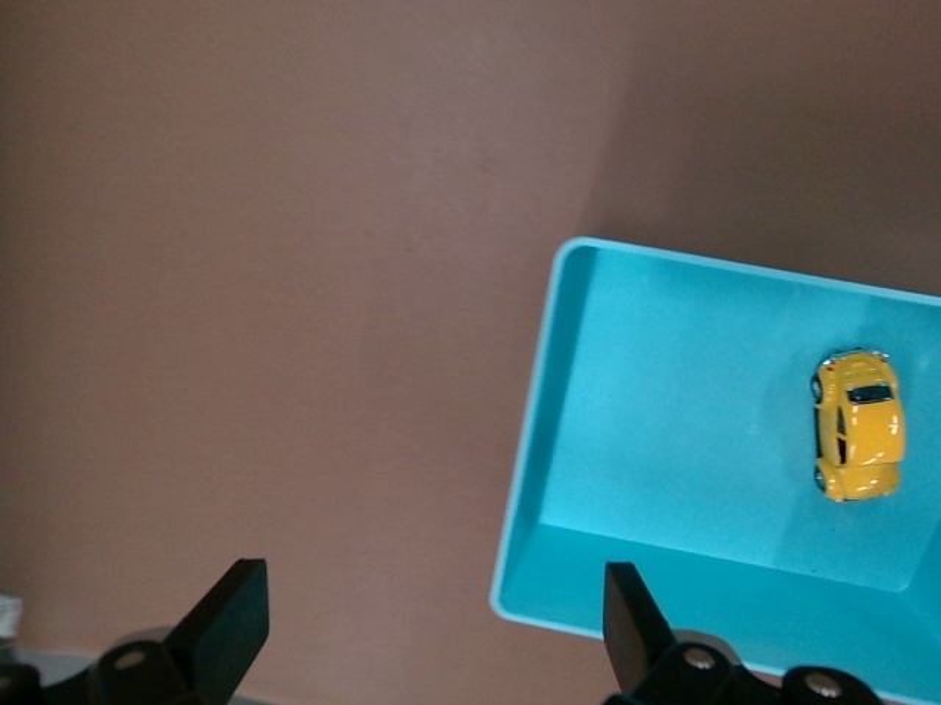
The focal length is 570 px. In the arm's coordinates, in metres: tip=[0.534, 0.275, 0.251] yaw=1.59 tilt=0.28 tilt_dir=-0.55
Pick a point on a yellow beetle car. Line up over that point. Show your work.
Yellow beetle car: pixel (854, 385)
Where the gripper would land: (513, 335)
Error right in the image: about 0.211 m
Error up in the image: about -0.018 m
Image right, in the arm's axes = (cos(yaw), sin(yaw)) = (cos(1.59), sin(1.59)) = (-0.019, 1.000)
Image up, in the arm's axes = (-sin(yaw), cos(yaw)) = (-1.000, -0.019)
Move = error right * image right + error up * image up = 0.211 * (-0.019, 1.000) + (-0.018) * (-1.000, -0.019) = (0.014, 0.211) m
Target = tip + move = (0.534, 0.275) + (0.014, 0.211) = (0.548, 0.486) m
Distance to move = sqrt(0.014^2 + 0.211^2) = 0.211 m
Lined up before moving (within 0.02 m)? 0.211 >= 0.02, so no
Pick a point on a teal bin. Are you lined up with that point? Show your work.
Teal bin: pixel (668, 451)
Where the gripper would land: (513, 335)
Error right in the image: about 0.111 m
Error up in the image: about -0.084 m
Image right, in the arm's axes = (cos(yaw), sin(yaw)) = (cos(1.59), sin(1.59)) = (-0.019, 1.000)
Image up, in the arm's axes = (-sin(yaw), cos(yaw)) = (-1.000, -0.019)
Move = error right * image right + error up * image up = 0.111 * (-0.019, 1.000) + (-0.084) * (-1.000, -0.019) = (0.082, 0.113) m
Target = tip + move = (0.534, 0.275) + (0.082, 0.113) = (0.616, 0.388) m
Distance to move = sqrt(0.082^2 + 0.113^2) = 0.140 m
Lined up (within 0.02 m)? 0.140 >= 0.02, so no
